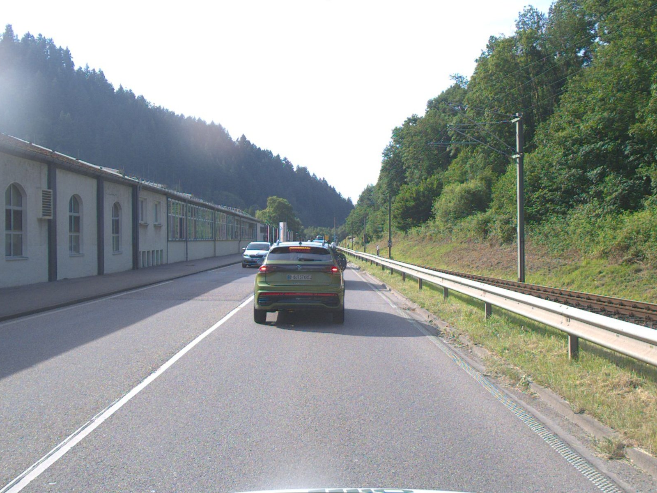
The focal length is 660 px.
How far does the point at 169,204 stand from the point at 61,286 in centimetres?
2455

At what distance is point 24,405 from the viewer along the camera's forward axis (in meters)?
6.20

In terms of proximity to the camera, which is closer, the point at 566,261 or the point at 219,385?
the point at 219,385

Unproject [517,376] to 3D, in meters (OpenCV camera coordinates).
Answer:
(2.15, 1.41, 7.57)

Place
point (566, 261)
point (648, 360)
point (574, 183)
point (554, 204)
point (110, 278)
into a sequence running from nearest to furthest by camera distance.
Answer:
point (648, 360)
point (110, 278)
point (566, 261)
point (574, 183)
point (554, 204)

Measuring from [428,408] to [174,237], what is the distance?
3655cm

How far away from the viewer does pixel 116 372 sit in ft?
26.0

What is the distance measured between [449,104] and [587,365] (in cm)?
2468

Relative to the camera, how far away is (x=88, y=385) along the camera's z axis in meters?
7.12

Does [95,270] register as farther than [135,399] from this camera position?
Yes

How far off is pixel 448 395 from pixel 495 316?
613 centimetres

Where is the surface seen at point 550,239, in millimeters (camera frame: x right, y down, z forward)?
(14403, -454, 43066)

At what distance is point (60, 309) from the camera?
14.8 meters

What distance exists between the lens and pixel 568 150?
4293cm

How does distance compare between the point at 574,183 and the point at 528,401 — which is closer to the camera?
the point at 528,401

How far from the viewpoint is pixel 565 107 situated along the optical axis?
139 ft

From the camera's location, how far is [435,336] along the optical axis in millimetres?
11258

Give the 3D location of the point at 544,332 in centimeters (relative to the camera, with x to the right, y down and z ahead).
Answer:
(330, 125, 1017)

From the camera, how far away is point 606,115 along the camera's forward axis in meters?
36.8

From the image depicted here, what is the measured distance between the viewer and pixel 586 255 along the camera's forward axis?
3683 cm

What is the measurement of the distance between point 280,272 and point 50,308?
592 cm

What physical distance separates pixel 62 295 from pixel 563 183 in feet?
119

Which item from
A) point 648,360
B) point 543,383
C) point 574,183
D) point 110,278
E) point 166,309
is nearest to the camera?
point 648,360
